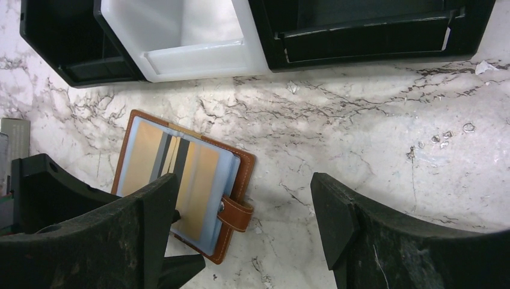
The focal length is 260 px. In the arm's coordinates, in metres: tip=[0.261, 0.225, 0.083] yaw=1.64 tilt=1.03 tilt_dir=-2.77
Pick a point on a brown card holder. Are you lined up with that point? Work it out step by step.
Brown card holder: pixel (234, 216)
Going straight down, the gripper lands at: (286, 174)
Gap right in the picture ≈ -0.041 m
Gap up in the picture ≈ -0.034 m
Picture right, in the arm's axes = (cos(yaw), sin(yaw)) = (cos(1.64), sin(1.64)) = (-0.069, 0.998)
Picture up, in the arm's axes = (-sin(yaw), cos(yaw)) = (-0.998, -0.069)
Move = gap right × picture right + gap up × picture up = -0.041 × (-0.069, 0.998) + (-0.034) × (-0.998, -0.069) = (0.037, -0.039) m
Target = tip + move = (0.261, 0.225) + (0.037, -0.039) = (0.298, 0.186) m
Length of the move = √(0.037² + (-0.039)²) = 0.054 m
Lined up (within 0.02 m)? 0.054 ≥ 0.02, so no
